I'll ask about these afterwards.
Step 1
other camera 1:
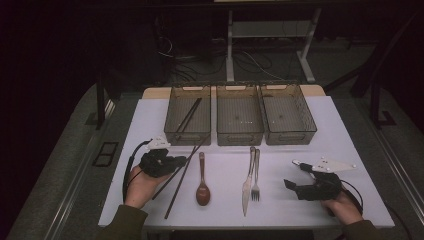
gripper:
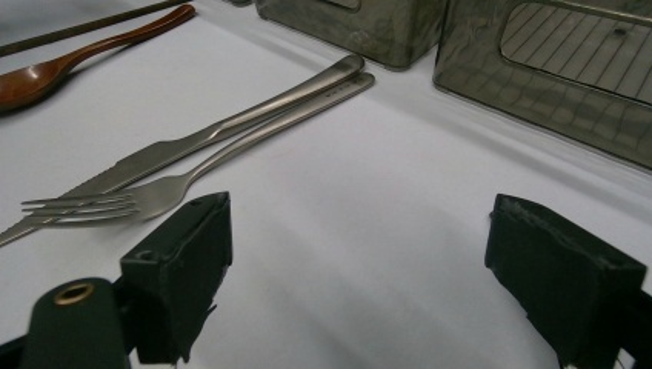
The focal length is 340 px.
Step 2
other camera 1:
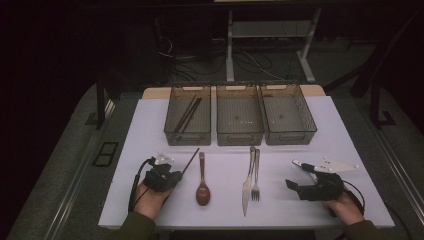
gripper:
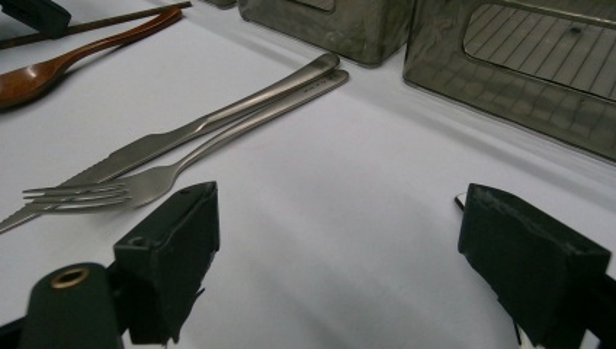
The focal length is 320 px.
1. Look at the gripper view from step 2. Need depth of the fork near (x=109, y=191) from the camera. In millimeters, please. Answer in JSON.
{"answer_mm": 166}
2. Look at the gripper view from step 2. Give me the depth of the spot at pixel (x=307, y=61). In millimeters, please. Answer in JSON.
{"answer_mm": 234}
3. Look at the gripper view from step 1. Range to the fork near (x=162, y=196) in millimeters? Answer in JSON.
{"answer_mm": 164}
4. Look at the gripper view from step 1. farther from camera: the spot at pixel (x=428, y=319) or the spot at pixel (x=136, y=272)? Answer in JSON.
{"answer": "spot at pixel (x=428, y=319)"}
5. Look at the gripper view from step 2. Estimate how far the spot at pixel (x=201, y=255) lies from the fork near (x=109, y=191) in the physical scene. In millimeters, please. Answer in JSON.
{"answer_mm": 117}
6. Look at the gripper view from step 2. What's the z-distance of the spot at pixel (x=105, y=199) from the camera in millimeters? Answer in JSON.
{"answer_mm": 163}
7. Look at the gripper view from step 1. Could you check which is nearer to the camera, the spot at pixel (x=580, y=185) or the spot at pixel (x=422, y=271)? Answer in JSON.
{"answer": "spot at pixel (x=422, y=271)"}
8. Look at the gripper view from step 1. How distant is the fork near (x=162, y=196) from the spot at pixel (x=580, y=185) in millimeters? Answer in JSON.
{"answer_mm": 199}
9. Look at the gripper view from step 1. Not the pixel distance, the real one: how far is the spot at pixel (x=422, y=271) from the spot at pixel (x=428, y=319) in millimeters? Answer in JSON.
{"answer_mm": 19}
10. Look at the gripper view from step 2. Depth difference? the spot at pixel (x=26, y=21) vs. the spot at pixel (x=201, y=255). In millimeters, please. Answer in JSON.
{"answer_mm": 194}
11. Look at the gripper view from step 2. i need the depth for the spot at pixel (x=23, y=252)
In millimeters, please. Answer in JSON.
{"answer_mm": 150}
